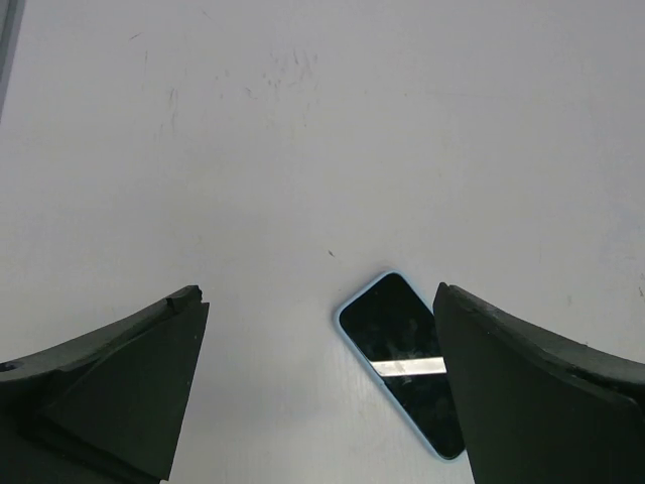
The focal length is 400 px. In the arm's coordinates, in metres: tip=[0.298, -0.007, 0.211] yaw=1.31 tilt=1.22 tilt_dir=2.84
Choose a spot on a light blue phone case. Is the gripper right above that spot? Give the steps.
Light blue phone case: at (357, 352)
Where the gripper would land: (298, 344)
Error right in the picture: about 0.049 m
Error up in the picture: about -0.006 m
Picture right, in the arm's axes = (cos(yaw), sin(yaw)) = (cos(1.31), sin(1.31)) = (0.258, 0.966)
Picture up, in the arm's axes = (-sin(yaw), cos(yaw)) = (-0.966, 0.258)
Move = error right * picture right + error up * picture up = 0.049 * (0.258, 0.966) + (-0.006) * (-0.966, 0.258) = (0.018, 0.046) m
New position = tip + move = (0.298, -0.007) + (0.018, 0.046) = (0.316, 0.039) m
Length of the move = sqrt(0.018^2 + 0.046^2) = 0.049 m
Lined up (within 0.02 m)? 0.049 >= 0.02, so no
